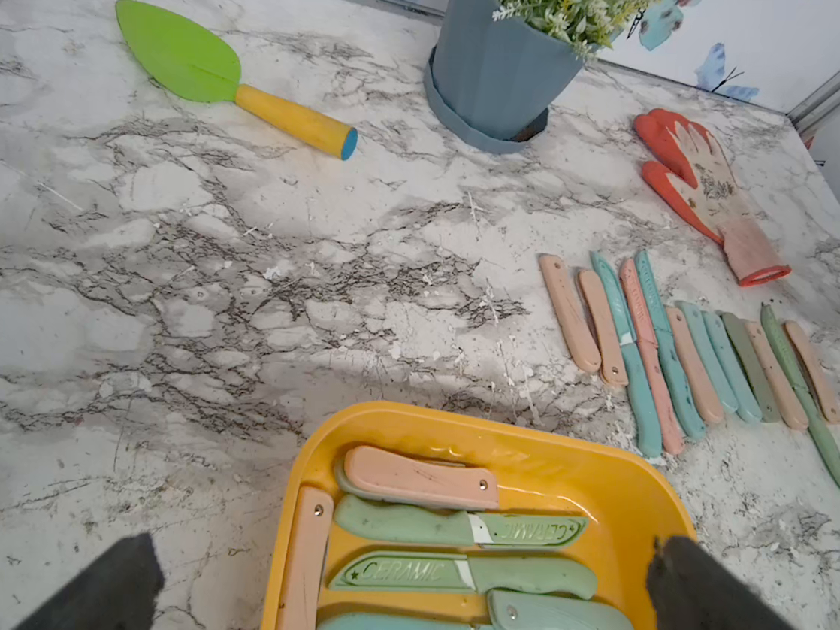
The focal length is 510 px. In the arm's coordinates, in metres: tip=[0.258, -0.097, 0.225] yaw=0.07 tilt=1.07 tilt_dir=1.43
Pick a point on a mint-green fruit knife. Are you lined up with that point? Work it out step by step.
Mint-green fruit knife: at (375, 521)
Where the gripper would land if lowered vertically: (275, 589)
Gap right in the picture ~ 0.059 m
Gap up in the picture ~ 0.033 m
Picture right, in the arm's axes = (cos(yaw), sin(yaw)) = (cos(0.07), sin(0.07)) = (0.998, 0.070)
Picture up, in the arm's axes = (-sin(yaw), cos(yaw)) = (-0.070, 0.998)
Move = gap right * picture right + gap up * picture up = 0.059 * (0.998, 0.070) + 0.033 * (-0.070, 0.998) = (0.057, 0.037) m
Target = tip + move = (0.258, -0.097) + (0.057, 0.037) = (0.315, -0.060) m
Length of the move = sqrt(0.057**2 + 0.037**2) = 0.068 m
Lined up (within 0.02 m)? 0.068 >= 0.02, so no
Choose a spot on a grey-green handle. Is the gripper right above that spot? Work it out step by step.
Grey-green handle: at (545, 574)
Where the gripper would land if lowered vertically: (275, 589)
Gap right in the picture ~ 0.157 m
Gap up in the picture ~ 0.009 m
Picture right, in the arm's axes = (cos(yaw), sin(yaw)) = (cos(0.07), sin(0.07)) = (0.998, 0.070)
Picture up, in the arm's axes = (-sin(yaw), cos(yaw)) = (-0.070, 0.998)
Move = gap right * picture right + gap up * picture up = 0.157 * (0.998, 0.070) + 0.009 * (-0.070, 0.998) = (0.156, 0.020) m
Target = tip + move = (0.258, -0.097) + (0.156, 0.020) = (0.414, -0.077) m
Length of the move = sqrt(0.156**2 + 0.020**2) = 0.157 m
Lined up (within 0.02 m)? 0.157 >= 0.02, so no
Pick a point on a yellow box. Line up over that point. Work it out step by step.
Yellow box: at (555, 474)
Where the gripper would land if lowered vertically: (275, 589)
Gap right in the picture ~ 0.171 m
Gap up in the picture ~ 0.059 m
Picture right, in the arm's axes = (cos(yaw), sin(yaw)) = (cos(0.07), sin(0.07)) = (0.998, 0.070)
Picture up, in the arm's axes = (-sin(yaw), cos(yaw)) = (-0.070, 0.998)
Move = gap right * picture right + gap up * picture up = 0.171 * (0.998, 0.070) + 0.059 * (-0.070, 0.998) = (0.167, 0.071) m
Target = tip + move = (0.258, -0.097) + (0.167, 0.071) = (0.425, -0.026) m
Length of the move = sqrt(0.167**2 + 0.071**2) = 0.181 m
Lined up before the move (within 0.02 m)? 0.181 >= 0.02, so no
